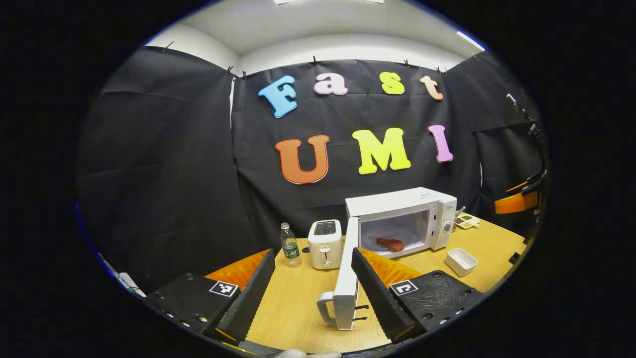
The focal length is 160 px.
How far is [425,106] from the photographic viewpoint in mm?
807

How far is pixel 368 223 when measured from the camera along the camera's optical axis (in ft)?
2.158

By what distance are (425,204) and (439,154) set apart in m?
0.671

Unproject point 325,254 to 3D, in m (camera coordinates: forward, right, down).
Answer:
(0.485, 0.032, 0.278)

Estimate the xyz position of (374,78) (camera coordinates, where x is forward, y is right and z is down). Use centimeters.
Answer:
(82.9, 40.8, -81.2)

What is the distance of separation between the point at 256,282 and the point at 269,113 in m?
0.994

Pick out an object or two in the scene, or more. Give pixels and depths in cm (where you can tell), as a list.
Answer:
- table (298, 303)
- bottle (289, 244): 52.1 cm
- swung-out door (348, 278)
- food (390, 244): 50.1 cm
- microwave (437, 219): 42.7 cm

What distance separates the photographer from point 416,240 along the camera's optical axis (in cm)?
49.7

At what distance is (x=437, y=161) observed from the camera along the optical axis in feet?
2.673

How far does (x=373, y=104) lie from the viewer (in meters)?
0.853

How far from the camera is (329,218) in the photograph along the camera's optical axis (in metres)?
0.878

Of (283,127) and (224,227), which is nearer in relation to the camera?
(224,227)

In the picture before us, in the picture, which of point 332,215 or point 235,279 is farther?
point 332,215

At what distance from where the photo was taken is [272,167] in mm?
866

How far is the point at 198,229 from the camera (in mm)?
578

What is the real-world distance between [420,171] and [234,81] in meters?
1.468

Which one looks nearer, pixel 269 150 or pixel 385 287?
pixel 385 287

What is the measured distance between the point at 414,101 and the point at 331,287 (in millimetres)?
1277
